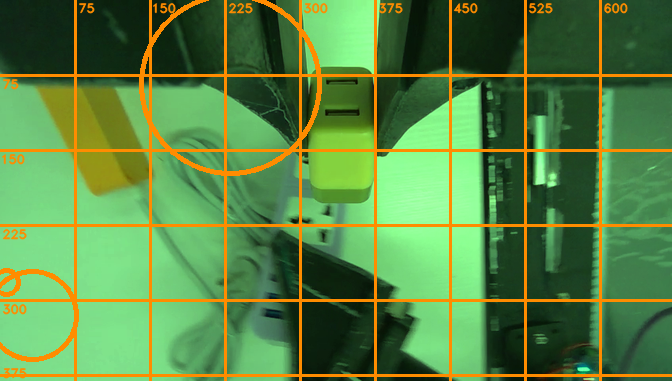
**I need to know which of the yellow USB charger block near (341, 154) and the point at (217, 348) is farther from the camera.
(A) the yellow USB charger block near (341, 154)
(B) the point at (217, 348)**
B

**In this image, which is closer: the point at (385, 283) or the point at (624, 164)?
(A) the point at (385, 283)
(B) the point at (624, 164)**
A

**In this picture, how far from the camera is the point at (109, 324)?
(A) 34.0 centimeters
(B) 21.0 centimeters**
A

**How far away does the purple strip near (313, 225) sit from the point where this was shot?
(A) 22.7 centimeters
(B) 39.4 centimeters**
A

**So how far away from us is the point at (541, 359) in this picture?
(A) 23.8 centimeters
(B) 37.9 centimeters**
B

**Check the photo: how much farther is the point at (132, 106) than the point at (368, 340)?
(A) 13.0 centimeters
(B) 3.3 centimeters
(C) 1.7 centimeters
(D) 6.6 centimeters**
A

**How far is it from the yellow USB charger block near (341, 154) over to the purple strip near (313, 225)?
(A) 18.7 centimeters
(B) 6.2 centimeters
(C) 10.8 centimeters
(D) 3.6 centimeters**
C

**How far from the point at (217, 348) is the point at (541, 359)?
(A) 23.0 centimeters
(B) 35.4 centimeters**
B

